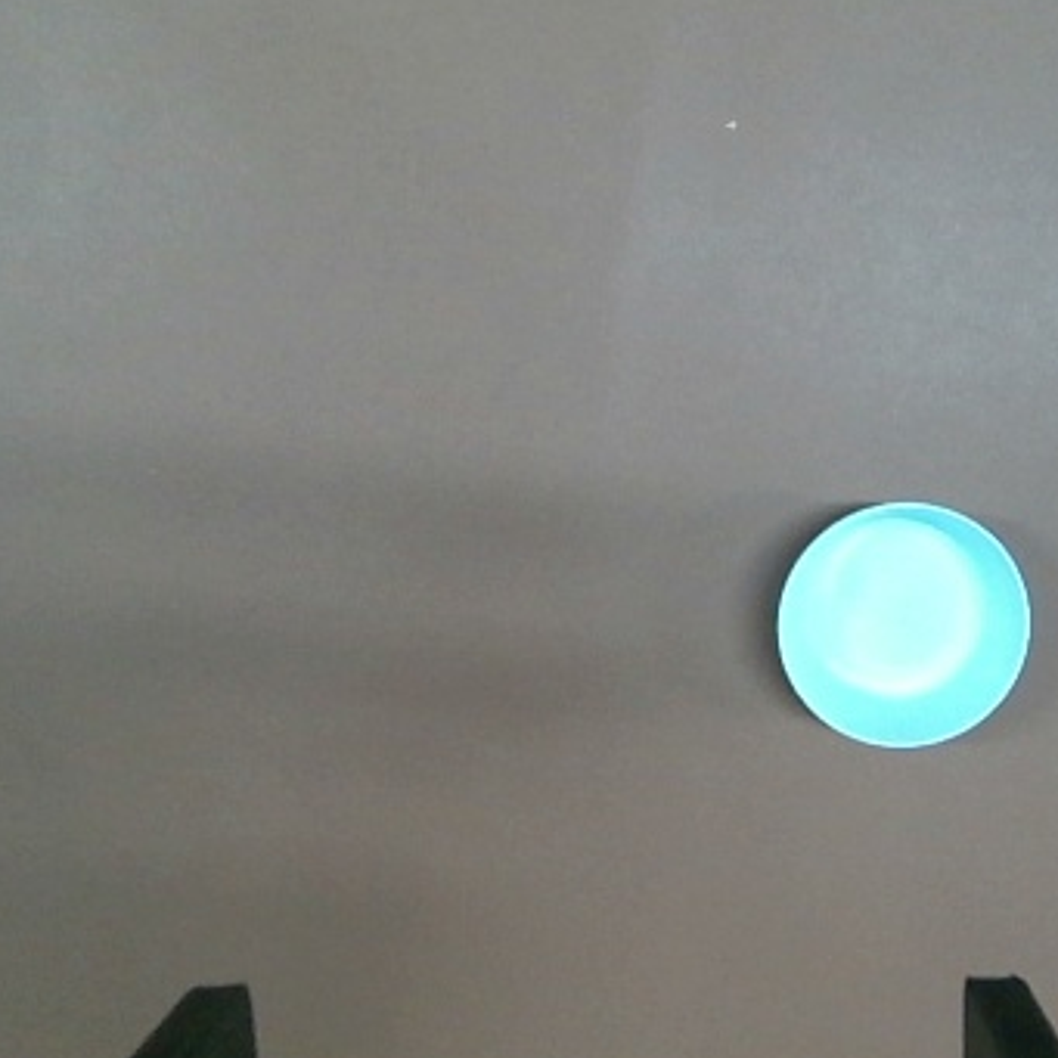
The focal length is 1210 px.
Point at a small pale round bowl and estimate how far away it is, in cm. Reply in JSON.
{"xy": [907, 597], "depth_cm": 59.9}
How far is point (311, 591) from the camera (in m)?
0.627
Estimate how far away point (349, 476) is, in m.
0.616
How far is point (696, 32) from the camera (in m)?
0.572
